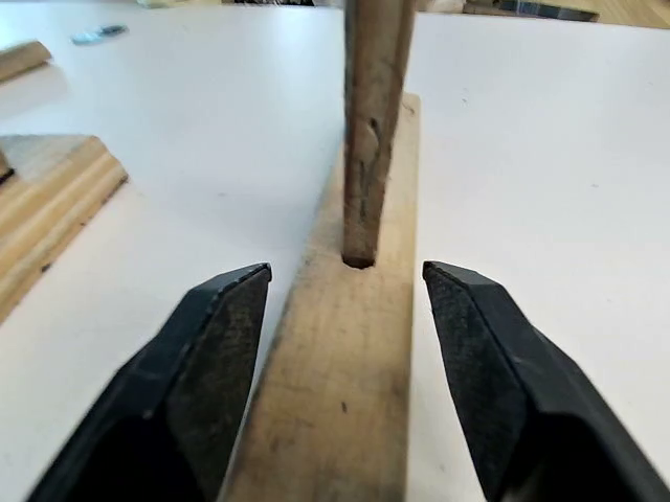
<question>the depth at the leg at (371, 157)? In inches, please. Round it.</question>
<answer>3 inches</answer>
<question>What's the spatial distance between the surface at (96, 345) and the surface at (358, 389)? In inches, please. Round it.</question>
<answer>4 inches</answer>
<question>What distance is the surface at (358, 389) from the camera at? In inches, please. Round it.</question>
<answer>3 inches</answer>
<question>If you stretched a string from the surface at (253, 424) straight to the leg at (371, 157), how long would it be? In inches, please. Round it.</question>
<answer>3 inches</answer>
<question>Kindly provide the distance between the surface at (398, 234) and the surface at (377, 450). In inches, please. Round it.</question>
<answer>3 inches</answer>
<question>Identify the one closer to the camera: the surface at (398, 234) or the surface at (377, 450).</question>
<answer>The surface at (377, 450)</answer>
<question>Determine the additional camera distance of the surface at (96, 345) over the surface at (296, 406). In inches, please. Round it.</question>
<answer>1 inch</answer>
